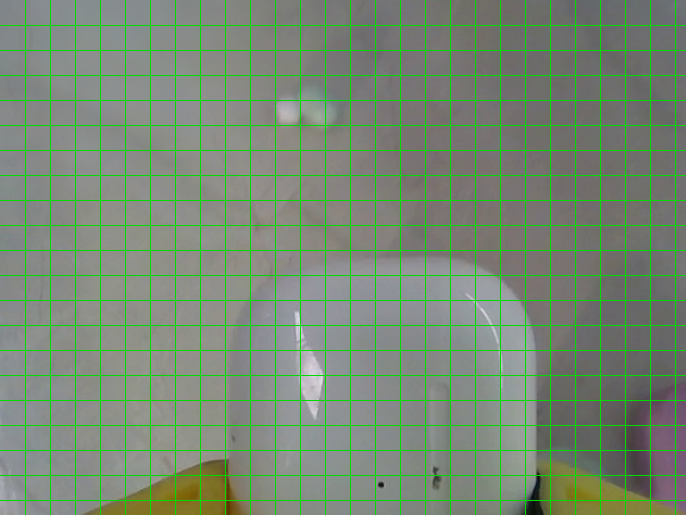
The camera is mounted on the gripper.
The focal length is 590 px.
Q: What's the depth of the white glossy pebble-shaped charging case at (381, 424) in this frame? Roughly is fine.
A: 0.07 meters
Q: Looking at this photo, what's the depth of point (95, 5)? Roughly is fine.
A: 0.28 meters
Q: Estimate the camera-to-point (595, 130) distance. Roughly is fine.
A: 0.29 meters
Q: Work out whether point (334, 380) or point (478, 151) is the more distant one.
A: point (478, 151)
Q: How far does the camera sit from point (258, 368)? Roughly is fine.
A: 0.08 meters
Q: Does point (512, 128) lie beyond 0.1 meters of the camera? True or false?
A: true
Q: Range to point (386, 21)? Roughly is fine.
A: 0.29 meters
